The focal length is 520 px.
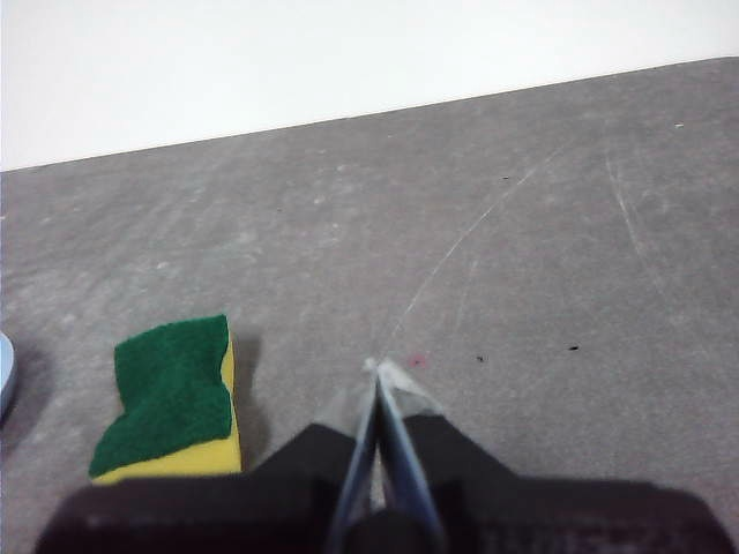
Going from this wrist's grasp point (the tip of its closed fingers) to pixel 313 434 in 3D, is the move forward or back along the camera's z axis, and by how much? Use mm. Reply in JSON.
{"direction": "back", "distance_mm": 42}

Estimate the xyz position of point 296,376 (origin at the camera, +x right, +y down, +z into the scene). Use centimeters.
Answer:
(-5.0, 6.1, 31.5)

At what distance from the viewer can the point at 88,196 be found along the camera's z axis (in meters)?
0.642

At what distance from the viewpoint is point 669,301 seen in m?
0.315

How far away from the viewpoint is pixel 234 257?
17.79 inches

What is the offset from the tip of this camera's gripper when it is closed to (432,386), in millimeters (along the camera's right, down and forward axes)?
(30, 36, 157)

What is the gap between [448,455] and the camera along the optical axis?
86mm

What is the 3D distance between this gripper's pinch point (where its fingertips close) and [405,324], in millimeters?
206

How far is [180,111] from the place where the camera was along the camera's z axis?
0.741 m

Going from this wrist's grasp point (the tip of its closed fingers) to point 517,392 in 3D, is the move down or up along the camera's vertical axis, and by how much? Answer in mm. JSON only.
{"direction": "down", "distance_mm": 36}

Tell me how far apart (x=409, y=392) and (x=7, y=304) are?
46.6cm

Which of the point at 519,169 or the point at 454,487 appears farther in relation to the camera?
the point at 519,169

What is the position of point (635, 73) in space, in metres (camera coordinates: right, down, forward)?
(0.340, -0.268, 0.692)

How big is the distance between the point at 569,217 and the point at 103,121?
66.7cm

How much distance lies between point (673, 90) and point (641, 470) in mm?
539

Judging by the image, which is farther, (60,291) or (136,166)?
(136,166)

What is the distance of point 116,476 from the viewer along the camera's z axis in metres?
0.239

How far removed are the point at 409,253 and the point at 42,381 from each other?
10.72 inches

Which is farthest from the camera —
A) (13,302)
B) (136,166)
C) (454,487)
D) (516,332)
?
(136,166)

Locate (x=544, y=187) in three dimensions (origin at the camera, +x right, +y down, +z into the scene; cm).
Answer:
(14.8, -7.9, 46.5)

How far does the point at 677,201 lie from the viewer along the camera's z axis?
40.7 centimetres

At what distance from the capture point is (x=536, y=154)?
20.84 inches

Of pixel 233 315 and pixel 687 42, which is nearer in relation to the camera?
pixel 233 315

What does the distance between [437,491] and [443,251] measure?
13.39 inches

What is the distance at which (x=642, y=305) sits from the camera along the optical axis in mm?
316

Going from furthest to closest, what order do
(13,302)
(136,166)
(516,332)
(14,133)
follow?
(14,133), (136,166), (13,302), (516,332)

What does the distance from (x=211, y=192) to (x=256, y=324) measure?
276 mm
